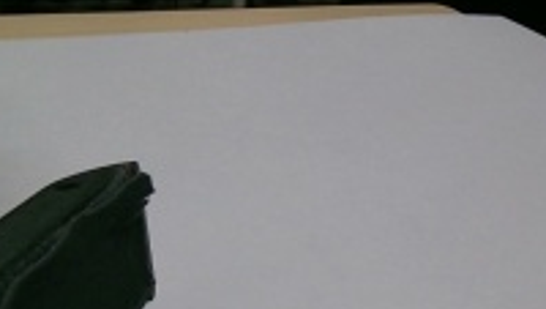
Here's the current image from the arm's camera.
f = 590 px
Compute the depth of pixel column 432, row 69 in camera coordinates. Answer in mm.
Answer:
508
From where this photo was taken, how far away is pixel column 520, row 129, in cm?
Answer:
43.0
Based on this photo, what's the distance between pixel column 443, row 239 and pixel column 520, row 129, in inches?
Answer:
6.7
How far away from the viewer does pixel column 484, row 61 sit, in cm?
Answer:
54.6
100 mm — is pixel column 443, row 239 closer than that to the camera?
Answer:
no
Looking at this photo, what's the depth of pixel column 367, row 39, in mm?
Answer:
551
